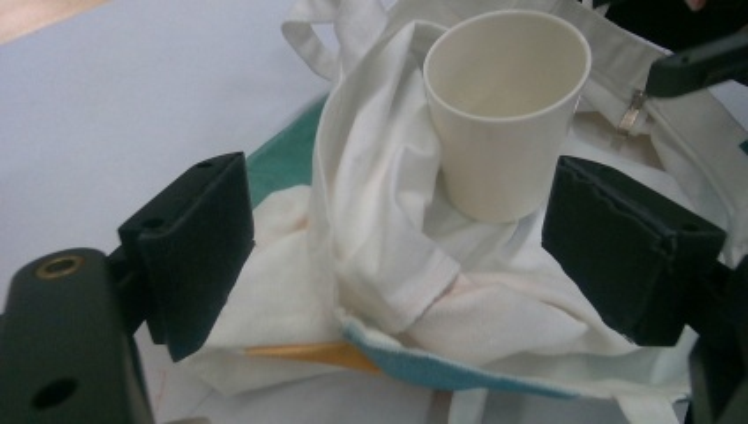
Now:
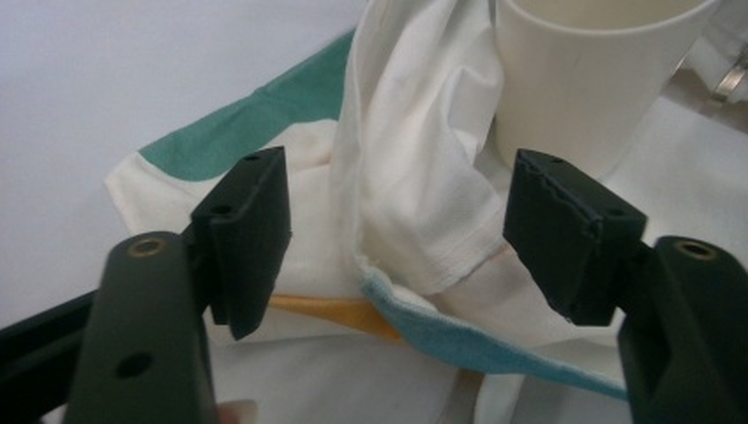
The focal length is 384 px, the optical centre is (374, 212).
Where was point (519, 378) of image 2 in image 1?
[483, 392]
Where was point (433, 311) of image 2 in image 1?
[398, 347]
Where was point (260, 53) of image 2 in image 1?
[236, 130]
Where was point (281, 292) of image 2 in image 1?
[276, 343]
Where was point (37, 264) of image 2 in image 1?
hidden
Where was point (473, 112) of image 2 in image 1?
[419, 176]
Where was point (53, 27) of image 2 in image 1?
[49, 124]
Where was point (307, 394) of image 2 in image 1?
out of view
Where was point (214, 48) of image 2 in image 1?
[194, 129]
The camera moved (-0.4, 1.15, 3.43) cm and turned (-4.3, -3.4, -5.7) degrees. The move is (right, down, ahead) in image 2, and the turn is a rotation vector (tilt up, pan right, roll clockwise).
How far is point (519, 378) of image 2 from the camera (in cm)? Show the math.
Match in image 1: (483, 392)
Lens distortion: small
Corrected for the turn = (483, 392) rotated by (4.3, 3.4, 5.7) degrees = (487, 371)
Parallax in x = 487 - 519 = -32 px
Pixels from centre = 487 - 374 = 113 px
Depth = (focal length * move right - pixels from centre * move ahead) / parallax = (384 * (-0.4) - 113 * 3.43) / (-32) = (-153.6 - 387.59) / (-32) = -541.19 / (-32) = 16.9 cm
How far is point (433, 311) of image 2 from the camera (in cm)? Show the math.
Match in image 1: (398, 347)
Lens distortion: small
Corrected for the turn = (398, 347) rotated by (4.3, 3.4, 5.7) degrees = (408, 319)
Parallax in x = 408 - 433 = -25 px
Pixels from centre = 408 - 374 = 34 px
Depth = (focal length * move right - pixels from centre * move ahead) / parallax = (384 * (-0.4) - 34 * 3.43) / (-25) = (-153.6 - 116.62) / (-25) = -270.22 / (-25) = 10.8 cm
